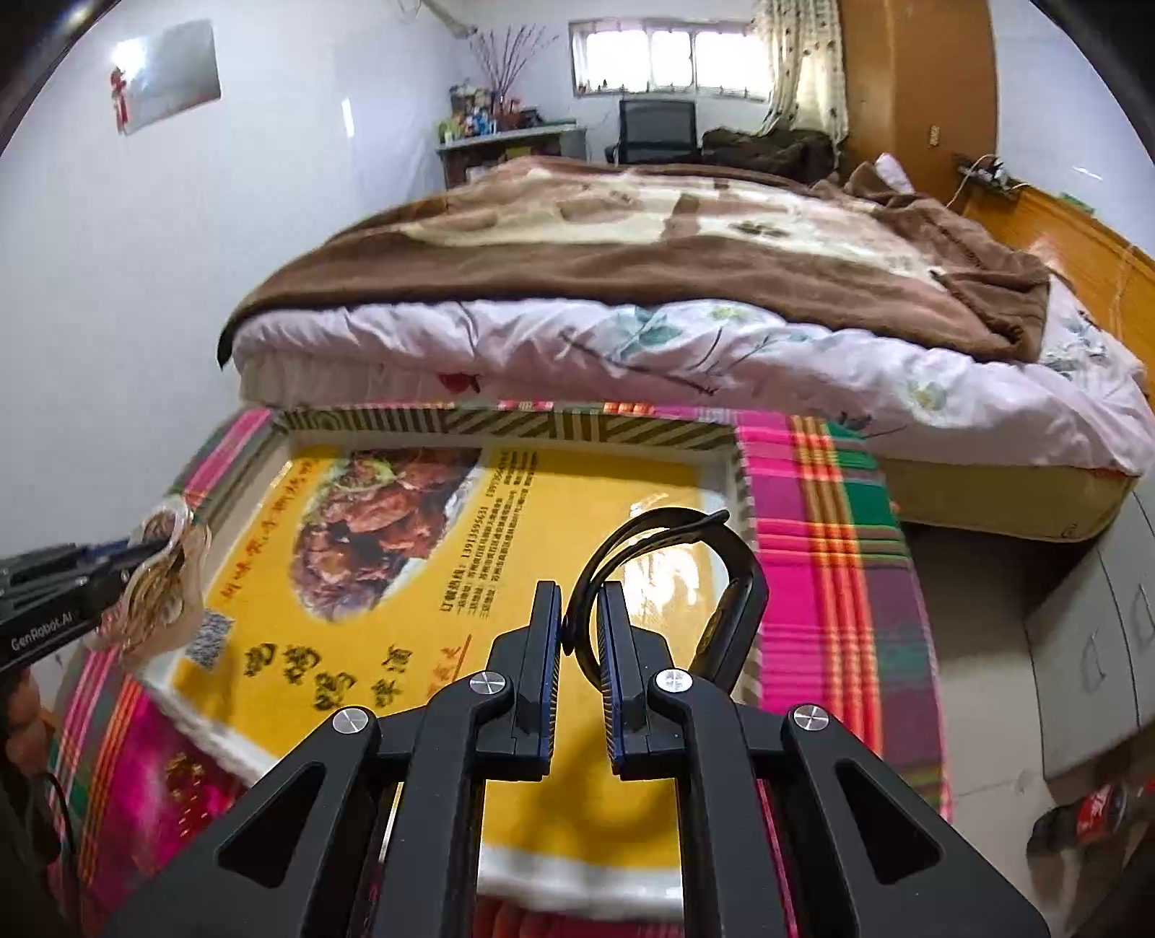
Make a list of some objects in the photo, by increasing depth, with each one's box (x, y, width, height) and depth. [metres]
1. yellow printed tray: [144, 408, 605, 508], 0.226 m
2. bed: [219, 159, 936, 381], 0.624 m
3. brown blanket: [218, 157, 831, 208], 0.733 m
4. black office chair: [605, 97, 96, 68], 1.844 m

